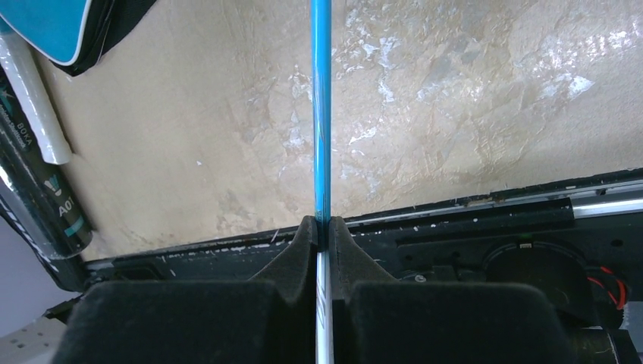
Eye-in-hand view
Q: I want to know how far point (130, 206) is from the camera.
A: 44.9 cm
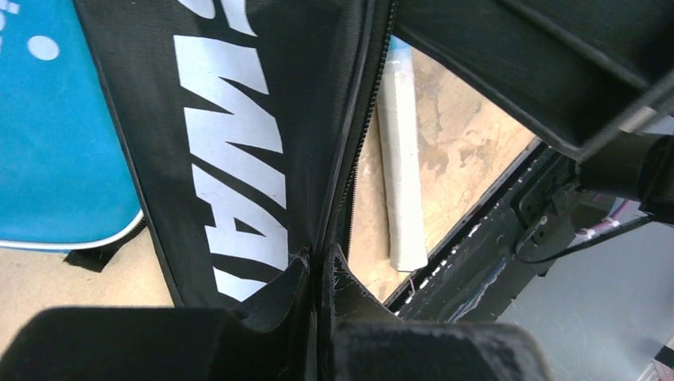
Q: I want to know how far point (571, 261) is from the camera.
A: 39.5 cm
